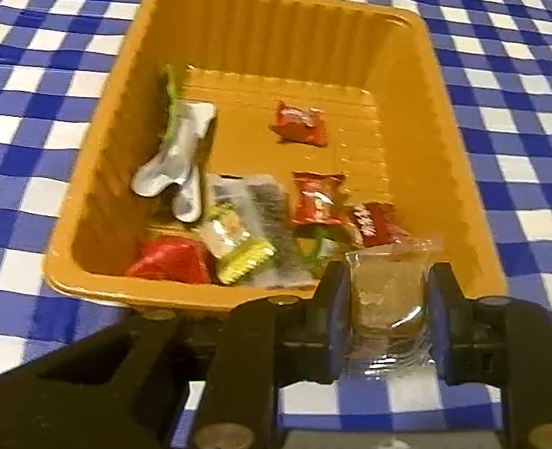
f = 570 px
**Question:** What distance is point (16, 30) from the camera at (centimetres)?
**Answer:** It's 45.2 centimetres away.

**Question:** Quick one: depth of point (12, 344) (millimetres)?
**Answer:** Somewhere near 285 millimetres.

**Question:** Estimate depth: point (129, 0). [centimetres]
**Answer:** Its depth is about 50.2 centimetres.

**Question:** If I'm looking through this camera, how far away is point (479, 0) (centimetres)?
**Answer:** Approximately 56.7 centimetres.

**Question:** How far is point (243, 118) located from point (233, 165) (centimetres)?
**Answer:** The distance is about 4.7 centimetres.

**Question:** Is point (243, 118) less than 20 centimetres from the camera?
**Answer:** no

